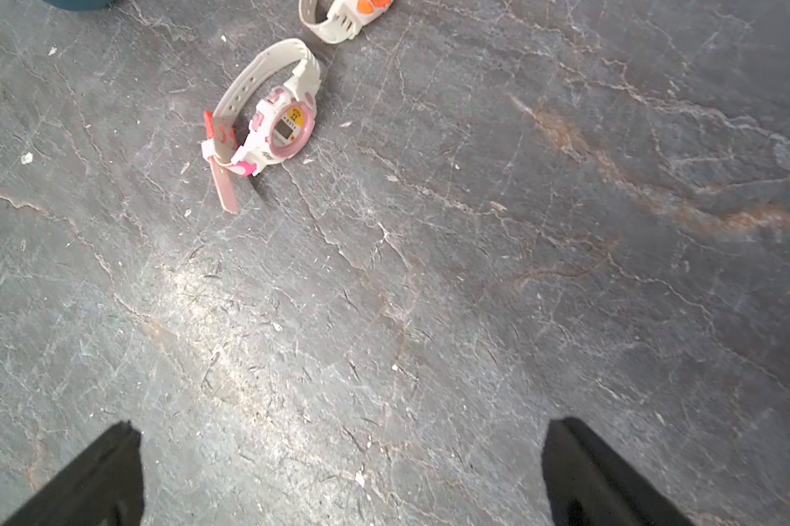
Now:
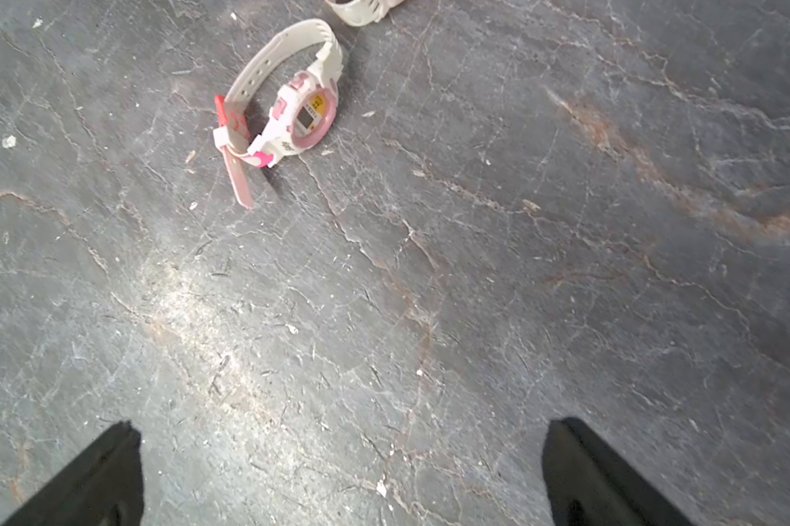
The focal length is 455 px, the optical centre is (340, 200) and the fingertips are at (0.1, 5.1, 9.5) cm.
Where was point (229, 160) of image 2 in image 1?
[216, 170]
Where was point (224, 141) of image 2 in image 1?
[211, 152]
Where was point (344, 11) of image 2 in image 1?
[319, 30]
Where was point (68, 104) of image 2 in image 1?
[78, 123]
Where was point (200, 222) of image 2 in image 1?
[193, 228]
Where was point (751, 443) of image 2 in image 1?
[717, 437]
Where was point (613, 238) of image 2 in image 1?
[577, 237]
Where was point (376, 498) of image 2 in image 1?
[354, 488]
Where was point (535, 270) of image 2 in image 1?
[502, 269]
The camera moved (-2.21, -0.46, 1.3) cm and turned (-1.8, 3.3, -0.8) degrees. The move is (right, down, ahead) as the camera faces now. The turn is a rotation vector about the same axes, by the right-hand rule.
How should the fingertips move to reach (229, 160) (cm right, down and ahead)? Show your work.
Match in image 1: (216, 170)
Lens distortion: small
Without the rotation = (216, 170) rotated by (1.8, -3.3, 0.8) degrees = (188, 153)
Shift in x = 188 − 229 = -41 px
Pixels from centre = 188 − 340 = -152 px
Depth = (focal length × move right − pixels from centre × move ahead) / shift = (455 × (-2.21) − (-152) × 1.3) / (-41) = (-1005.55 − (-197.6)) / (-41) = -807.95 / (-41) = 19.7 cm
Right of the camera = (x − centre x) × depth / focal length = (229 − 340) × 19.7 / 455 = -4.8 cm
Down from the camera = (y − centre y) × depth / focal length = (160 − 200) × 19.7 / 455 = -1.7 cm
Offset = (right, down, depth) − fingertips = (-4.8, -1.7, 19.7) − (0.1, 5.1, 9.5) = (-4.9, -6.8, 10.2) cm
Would closing now pinch that exact spot? no
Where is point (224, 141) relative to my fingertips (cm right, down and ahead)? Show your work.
Match in image 1: (211, 152)
Lens distortion: small
Without the rotation = (211, 152) rotated by (1.8, -3.3, 0.8) degrees = (182, 134)
Shift in x = 182 − 224 = -42 px
Pixels from centre = 182 − 340 = -158 px
Depth = (focal length × move right − pixels from centre × move ahead) / shift = (455 × (-2.21) − (-158) × 1.3) / (-42) = (-1005.55 − (-205.4)) / (-42) = -800.15 / (-42) = 19.1 cm
Right of the camera ≈ -4.9 cm
Down from the camera ≈ -2.3 cm
Offset = (right, down, depth) − fingertips = (-4.9, -2.3, 19.1) − (0.1, 5.1, 9.5) = (-5.0, -7.4, 9.6) cm
Would closing now pinch that exact spot? no
